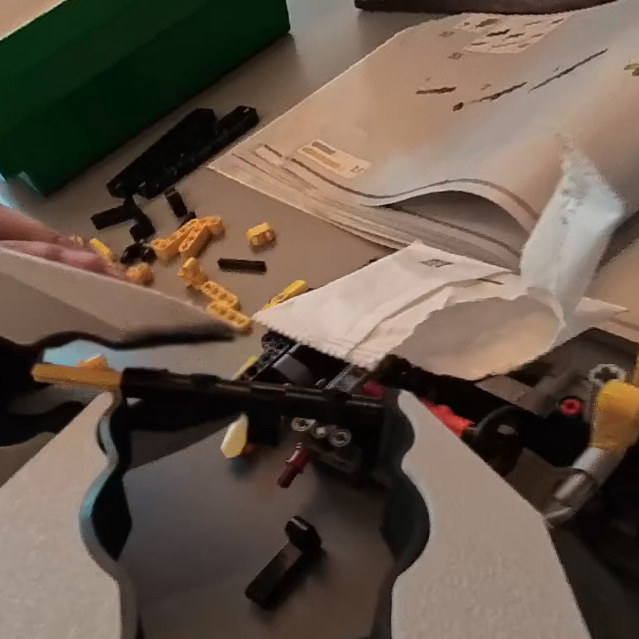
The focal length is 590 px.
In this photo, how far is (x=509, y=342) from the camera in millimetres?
197

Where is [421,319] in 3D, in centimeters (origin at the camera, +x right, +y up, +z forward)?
(3.1, -0.3, 19.3)

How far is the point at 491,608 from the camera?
7.3cm

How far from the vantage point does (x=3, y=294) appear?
0.14m

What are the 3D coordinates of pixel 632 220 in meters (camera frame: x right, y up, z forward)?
(0.125, 0.034, 0.269)

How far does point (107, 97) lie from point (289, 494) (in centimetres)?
39.8

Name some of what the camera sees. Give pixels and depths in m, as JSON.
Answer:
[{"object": "instruction booklet", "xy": [587, 118], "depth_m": 0.264}, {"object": "yellow axle", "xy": [76, 374], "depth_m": 0.141}, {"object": "black beam", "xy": [244, 389], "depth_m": 0.144}]

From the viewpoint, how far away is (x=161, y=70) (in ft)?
1.71

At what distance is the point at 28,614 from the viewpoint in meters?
0.07

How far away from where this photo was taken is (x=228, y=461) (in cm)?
23.5

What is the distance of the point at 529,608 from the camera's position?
0.242 feet

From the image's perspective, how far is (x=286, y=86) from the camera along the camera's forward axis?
50.7 centimetres
